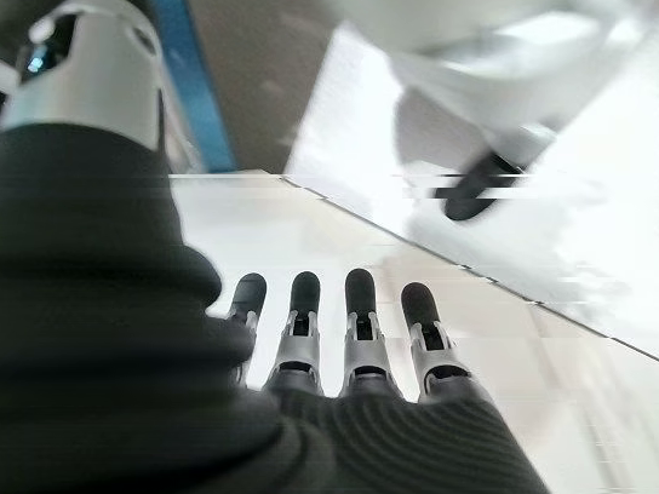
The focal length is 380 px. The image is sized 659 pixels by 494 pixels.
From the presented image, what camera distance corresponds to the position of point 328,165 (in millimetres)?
577

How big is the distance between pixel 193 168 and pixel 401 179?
29.0 cm

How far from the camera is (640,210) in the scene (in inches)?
18.78

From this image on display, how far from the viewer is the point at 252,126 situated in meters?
0.60

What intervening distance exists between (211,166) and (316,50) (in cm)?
24.8

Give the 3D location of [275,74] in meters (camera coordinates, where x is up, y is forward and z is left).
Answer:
(0.268, 0.566, 0.084)

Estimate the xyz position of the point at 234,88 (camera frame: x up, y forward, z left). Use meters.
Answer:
(0.257, 0.594, 0.155)

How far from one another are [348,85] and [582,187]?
0.33m

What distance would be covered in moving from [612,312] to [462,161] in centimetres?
26.4

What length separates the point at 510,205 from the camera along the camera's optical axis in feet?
1.70

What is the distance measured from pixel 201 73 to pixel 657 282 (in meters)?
0.58

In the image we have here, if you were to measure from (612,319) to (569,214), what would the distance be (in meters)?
0.14

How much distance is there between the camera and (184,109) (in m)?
0.37

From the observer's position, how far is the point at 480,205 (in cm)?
51.7

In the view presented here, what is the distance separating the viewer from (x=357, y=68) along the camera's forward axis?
20.84 inches

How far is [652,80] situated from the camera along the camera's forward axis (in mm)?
440

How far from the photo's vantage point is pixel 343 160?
1.866ft

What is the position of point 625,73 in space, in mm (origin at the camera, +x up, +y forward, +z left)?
(204, 446, -343)
